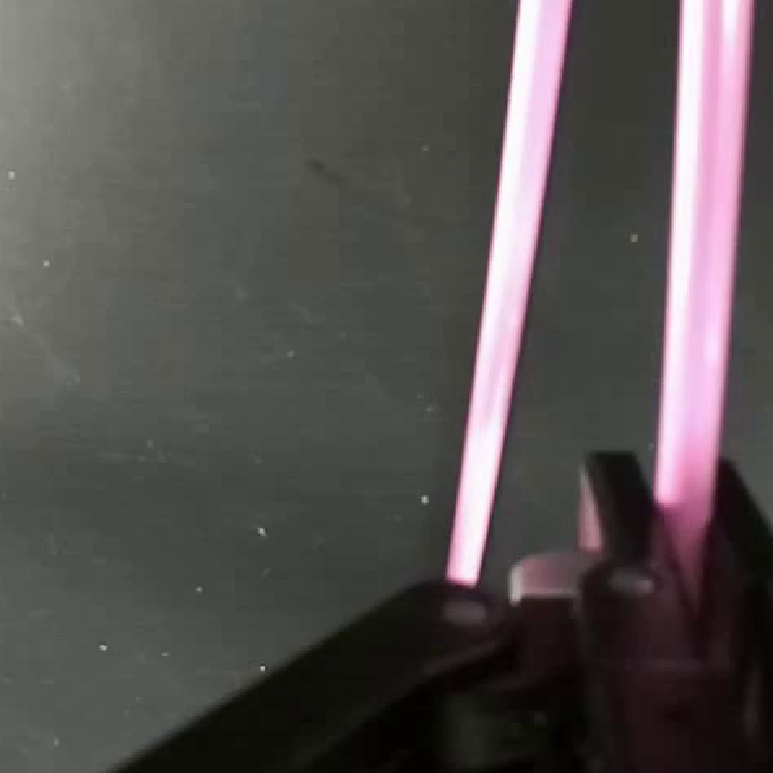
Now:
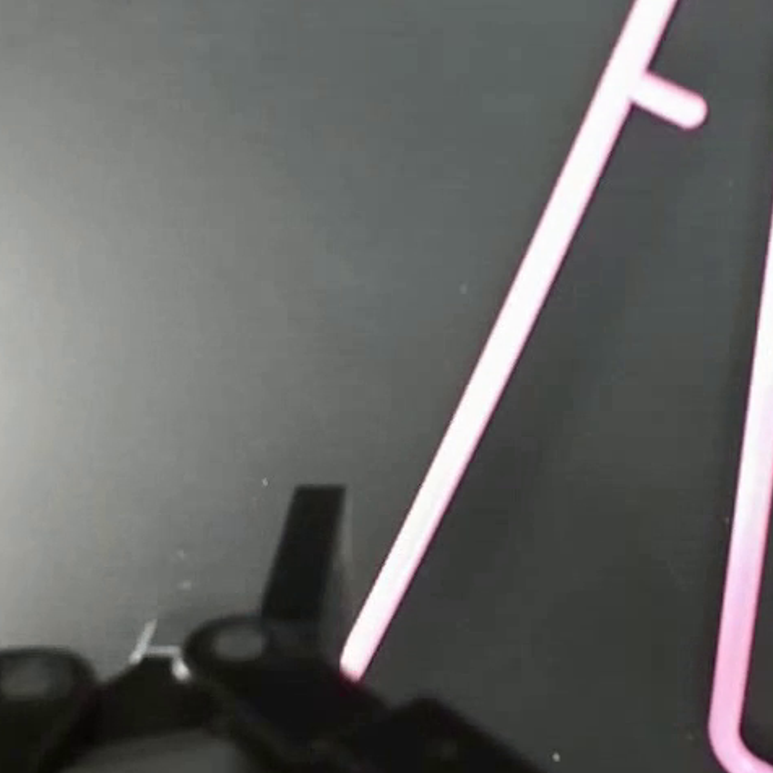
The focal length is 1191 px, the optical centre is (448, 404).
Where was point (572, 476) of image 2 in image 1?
[423, 178]
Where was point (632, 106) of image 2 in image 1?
out of view
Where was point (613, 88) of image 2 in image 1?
out of view
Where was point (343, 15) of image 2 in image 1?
out of view
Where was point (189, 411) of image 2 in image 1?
out of view
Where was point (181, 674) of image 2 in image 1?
on the gripper
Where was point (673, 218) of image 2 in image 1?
out of view
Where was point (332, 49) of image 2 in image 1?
out of view
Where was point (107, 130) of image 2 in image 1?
out of view
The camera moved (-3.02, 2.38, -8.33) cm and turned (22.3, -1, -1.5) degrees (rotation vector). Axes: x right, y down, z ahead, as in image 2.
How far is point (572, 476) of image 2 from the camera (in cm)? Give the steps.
Match in image 1: (423, 178)
Lens distortion: small
Without the rotation = (423, 178) rotated by (-22.3, 1, 1.5) degrees = (444, 647)
Shift in y = 647 - 476 = 171 px
Pixels from centre = 647 - 404 = 243 px
Depth = (focal length · move down - pixels from centre · move ahead) / shift = (1191 · 2.38 - 243 · (-8.33)) / 171 = (2834.58 - (-2024.19)) / 171 = 4858.77 / 171 = 28.4 cm
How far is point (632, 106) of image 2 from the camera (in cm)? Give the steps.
Match in image 1: out of view, so can't triangulate
Depth ≈ 25.1 cm
